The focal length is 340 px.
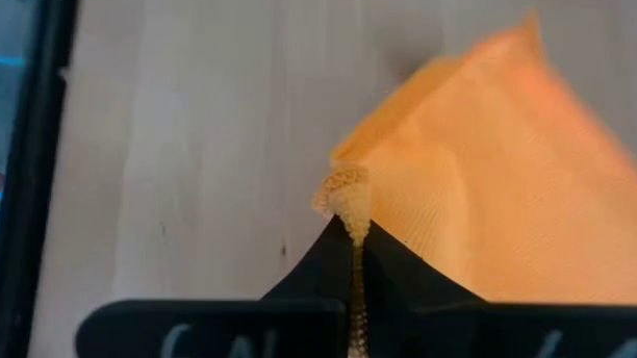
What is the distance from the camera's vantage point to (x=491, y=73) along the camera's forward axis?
18.3 centimetres

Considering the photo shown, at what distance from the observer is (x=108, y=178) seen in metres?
0.21

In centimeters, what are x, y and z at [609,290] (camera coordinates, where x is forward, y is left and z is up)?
(16.4, -14.5, -5.6)

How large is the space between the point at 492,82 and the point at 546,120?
0.04m

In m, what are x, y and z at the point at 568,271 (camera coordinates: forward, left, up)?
(0.167, -0.127, -0.047)

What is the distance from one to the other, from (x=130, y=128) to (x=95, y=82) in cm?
4.4

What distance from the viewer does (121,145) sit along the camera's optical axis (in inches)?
8.28

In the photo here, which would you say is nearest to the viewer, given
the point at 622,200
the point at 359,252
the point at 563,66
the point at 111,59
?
the point at 359,252

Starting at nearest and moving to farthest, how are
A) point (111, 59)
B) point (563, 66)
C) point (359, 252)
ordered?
point (359, 252)
point (563, 66)
point (111, 59)

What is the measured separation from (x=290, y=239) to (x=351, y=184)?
9.4 cm

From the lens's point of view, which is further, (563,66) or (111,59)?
(111,59)

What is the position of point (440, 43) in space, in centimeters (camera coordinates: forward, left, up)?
(20.4, -7.5, 8.3)

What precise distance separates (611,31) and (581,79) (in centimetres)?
3.6

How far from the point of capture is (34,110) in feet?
0.71

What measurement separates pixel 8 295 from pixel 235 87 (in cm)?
17.9

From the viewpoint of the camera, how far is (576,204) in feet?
0.57

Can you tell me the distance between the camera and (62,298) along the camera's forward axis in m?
0.20

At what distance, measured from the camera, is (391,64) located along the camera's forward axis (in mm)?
204

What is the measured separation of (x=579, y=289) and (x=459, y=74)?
126 mm

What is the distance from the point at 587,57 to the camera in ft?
0.64

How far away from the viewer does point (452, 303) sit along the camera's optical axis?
0.06 metres

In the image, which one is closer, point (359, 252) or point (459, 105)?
point (359, 252)

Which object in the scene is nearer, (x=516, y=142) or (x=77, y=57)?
(x=516, y=142)
